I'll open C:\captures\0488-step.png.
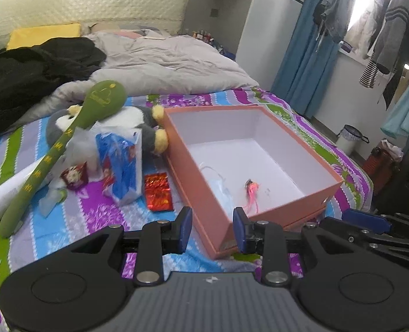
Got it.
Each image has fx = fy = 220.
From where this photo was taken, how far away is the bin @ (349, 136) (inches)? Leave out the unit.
71.2
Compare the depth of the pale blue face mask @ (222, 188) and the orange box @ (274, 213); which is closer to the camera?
orange box
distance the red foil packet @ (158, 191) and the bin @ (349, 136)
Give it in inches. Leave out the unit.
81.5
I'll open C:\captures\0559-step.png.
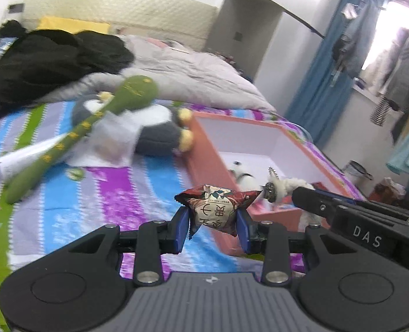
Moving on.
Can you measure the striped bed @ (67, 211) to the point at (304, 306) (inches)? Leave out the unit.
15.7
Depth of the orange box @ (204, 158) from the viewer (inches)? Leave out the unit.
17.9
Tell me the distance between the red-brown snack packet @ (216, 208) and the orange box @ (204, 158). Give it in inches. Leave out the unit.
12.2
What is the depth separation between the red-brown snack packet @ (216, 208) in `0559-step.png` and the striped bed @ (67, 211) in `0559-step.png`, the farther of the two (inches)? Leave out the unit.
7.2
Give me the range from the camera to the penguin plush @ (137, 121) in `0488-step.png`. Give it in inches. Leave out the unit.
19.3
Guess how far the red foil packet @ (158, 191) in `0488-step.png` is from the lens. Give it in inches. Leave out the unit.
18.0
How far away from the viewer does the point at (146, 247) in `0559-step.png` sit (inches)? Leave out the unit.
3.2
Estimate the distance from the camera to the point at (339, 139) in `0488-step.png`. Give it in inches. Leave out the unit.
75.6
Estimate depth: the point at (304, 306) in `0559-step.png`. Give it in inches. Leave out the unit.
1.8
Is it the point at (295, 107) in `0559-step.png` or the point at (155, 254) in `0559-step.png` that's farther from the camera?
point at (295, 107) in `0559-step.png`
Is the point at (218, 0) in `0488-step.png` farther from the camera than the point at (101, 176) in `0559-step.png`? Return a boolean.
True
